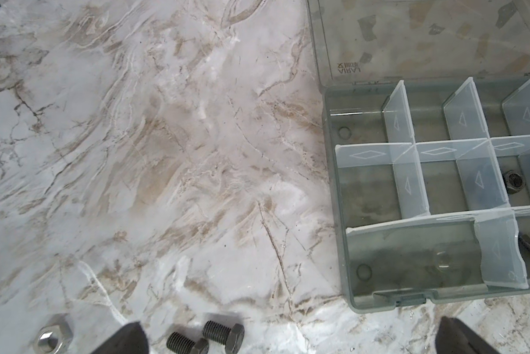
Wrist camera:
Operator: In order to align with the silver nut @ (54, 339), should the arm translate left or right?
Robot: left
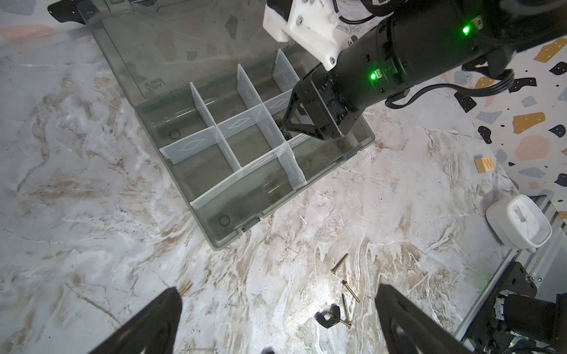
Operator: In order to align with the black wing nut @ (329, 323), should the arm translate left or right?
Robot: right
